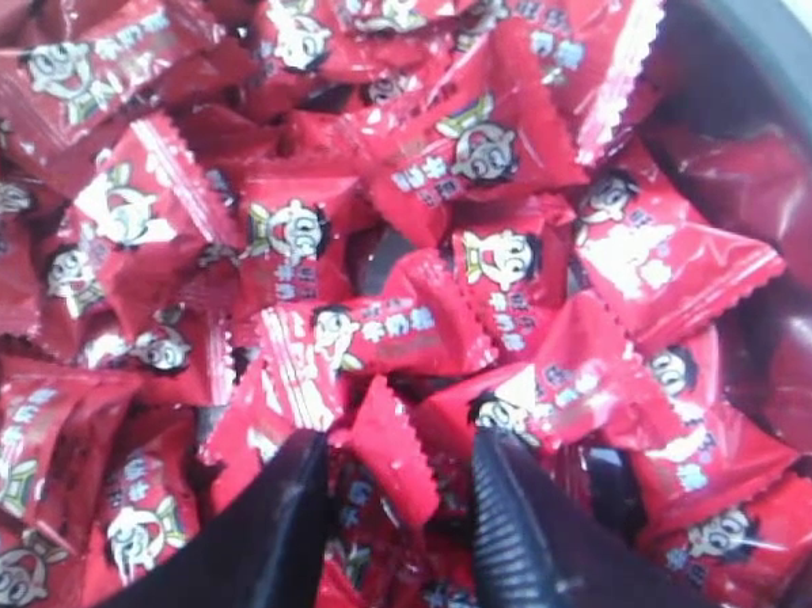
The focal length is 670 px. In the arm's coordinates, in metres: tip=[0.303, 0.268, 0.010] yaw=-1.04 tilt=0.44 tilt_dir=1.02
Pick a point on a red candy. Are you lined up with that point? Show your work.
Red candy: pixel (667, 272)
Where the gripper would land: (400, 474)
Offset right in the image ≈ 0.046 m
Offset up in the image ≈ 0.038 m
Image right, in the arm's axes = (cos(yaw), sin(yaw)) = (cos(-1.04), sin(-1.04)) = (0.506, -0.862)
Image up, in the arm's axes = (-sin(yaw), cos(yaw)) = (0.862, 0.506)
Move = offset right * image right + offset up * image up = 0.046 * (0.506, -0.862) + 0.038 * (0.862, 0.506) = (0.056, -0.020) m
Goal = tip + move = (0.303, 0.268) + (0.056, -0.020) = (0.359, 0.248) m
Distance to move = sqrt(0.056^2 + (-0.020)^2) = 0.059 m
Lined up (within 0.02 m)? 0.059 >= 0.02, so no
